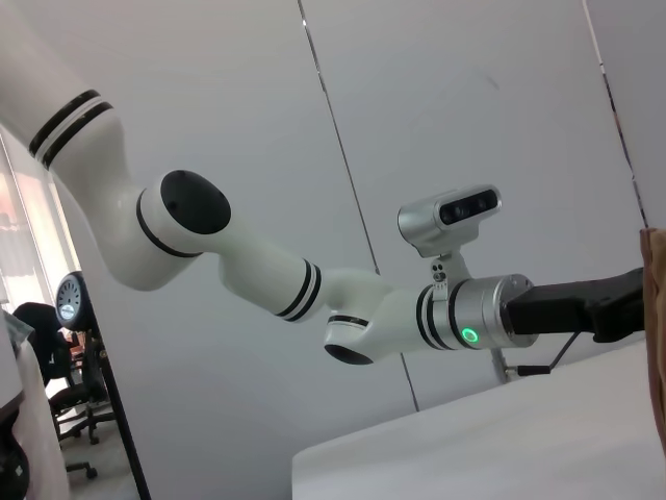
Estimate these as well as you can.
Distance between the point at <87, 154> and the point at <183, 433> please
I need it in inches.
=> 20.8 in.
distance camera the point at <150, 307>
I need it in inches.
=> 34.9 in.
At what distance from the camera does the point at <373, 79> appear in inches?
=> 35.1 in.
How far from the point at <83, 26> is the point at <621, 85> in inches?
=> 29.3 in.
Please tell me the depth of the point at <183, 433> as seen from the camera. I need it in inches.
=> 35.2 in.
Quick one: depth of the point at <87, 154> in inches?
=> 19.1 in.
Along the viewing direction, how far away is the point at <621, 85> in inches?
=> 35.0 in.
